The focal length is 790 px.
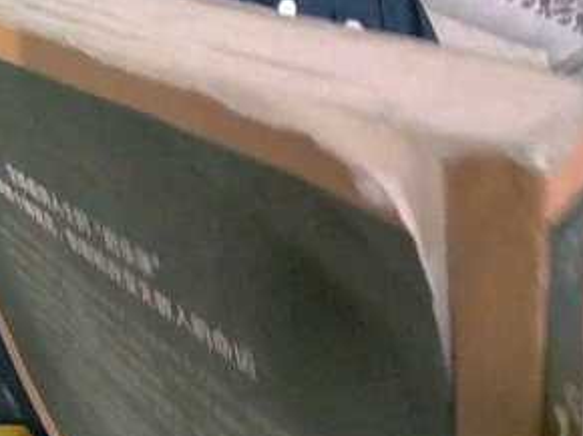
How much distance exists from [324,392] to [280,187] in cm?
2.6

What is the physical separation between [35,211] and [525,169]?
0.09 meters

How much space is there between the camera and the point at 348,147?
6.3 centimetres

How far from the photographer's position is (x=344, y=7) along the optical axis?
0.53 m

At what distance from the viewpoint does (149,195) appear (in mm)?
92

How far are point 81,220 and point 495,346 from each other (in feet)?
0.23

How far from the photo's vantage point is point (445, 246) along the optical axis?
0.06 meters

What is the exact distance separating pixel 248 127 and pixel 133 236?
3.6 cm

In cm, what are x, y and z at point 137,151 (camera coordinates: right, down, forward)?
(-1.7, -0.7, 8.8)

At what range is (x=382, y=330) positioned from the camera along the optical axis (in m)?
0.07

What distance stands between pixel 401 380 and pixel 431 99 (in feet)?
0.09

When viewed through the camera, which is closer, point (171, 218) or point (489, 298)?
point (489, 298)

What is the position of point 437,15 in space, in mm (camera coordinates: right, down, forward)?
(137, -191, 733)

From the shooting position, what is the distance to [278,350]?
0.287ft

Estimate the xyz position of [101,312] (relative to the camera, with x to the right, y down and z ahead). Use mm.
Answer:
(-30, 15, 128)

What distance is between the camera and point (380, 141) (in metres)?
0.06

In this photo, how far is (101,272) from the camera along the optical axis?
118mm

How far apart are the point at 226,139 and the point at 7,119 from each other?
0.05 metres

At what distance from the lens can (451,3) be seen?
0.74 metres
